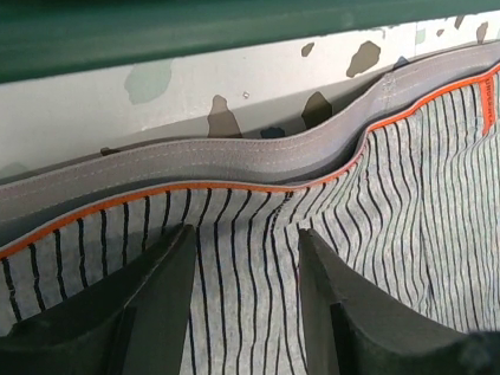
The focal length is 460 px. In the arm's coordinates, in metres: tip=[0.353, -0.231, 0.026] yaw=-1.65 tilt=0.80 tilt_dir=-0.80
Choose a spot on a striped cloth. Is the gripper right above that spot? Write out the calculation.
Striped cloth: pixel (433, 211)
Where the gripper would land: (231, 227)
Gap right in the image ≈ 0.117 m
Gap up in the image ≈ -0.022 m, after correcting for the viewing angle (in raw pixels, the point is above the landing spot)
Image right, in the arm's axes = (cos(yaw), sin(yaw)) = (cos(-1.65), sin(-1.65)) = (-0.079, -0.997)
Image up, in the arm's axes = (-sin(yaw), cos(yaw)) = (0.997, -0.079)
Move = gap right × image right + gap up × image up = 0.117 × (-0.079, -0.997) + (-0.022) × (0.997, -0.079) = (-0.031, -0.115) m
Goal = tip + move = (0.353, -0.231) + (-0.031, -0.115) = (0.322, -0.346) m
Length of the move = √((-0.031)² + (-0.115)²) = 0.119 m
Lined up (within 0.02 m)? 0.119 ≥ 0.02, so no
